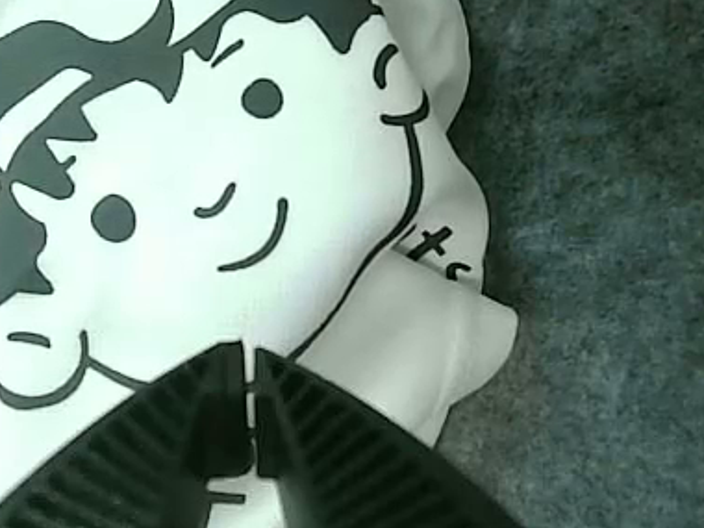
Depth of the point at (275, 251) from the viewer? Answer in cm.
That's 18 centimetres.
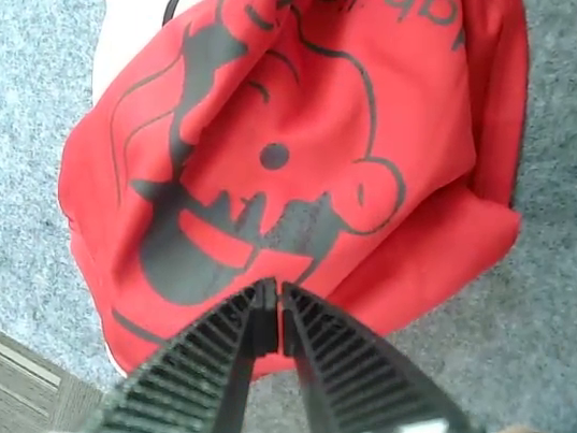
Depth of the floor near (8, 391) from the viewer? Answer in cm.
That's 116 centimetres.
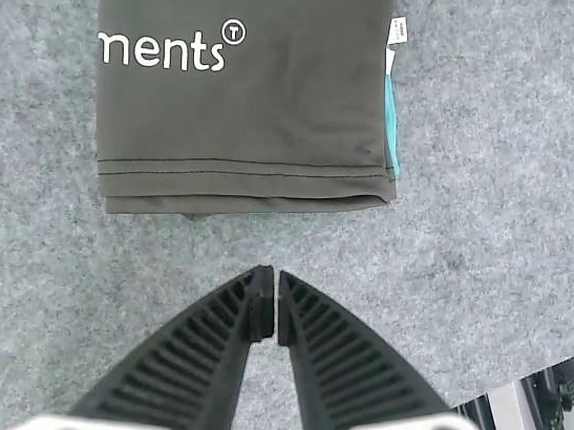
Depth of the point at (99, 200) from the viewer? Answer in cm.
That's 27 centimetres.
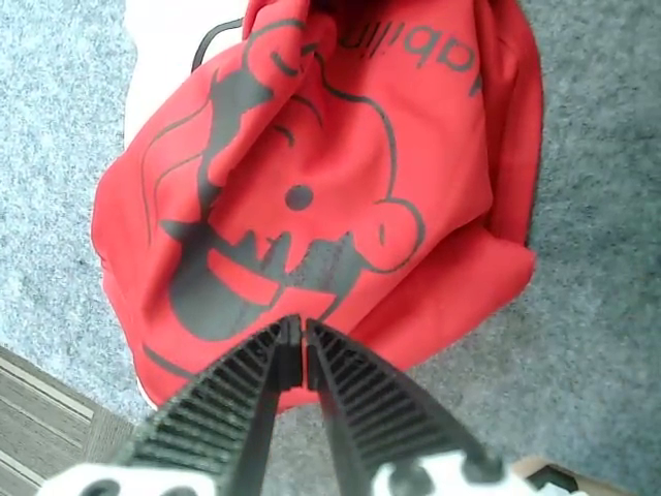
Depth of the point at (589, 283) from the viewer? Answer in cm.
That's 21 centimetres.
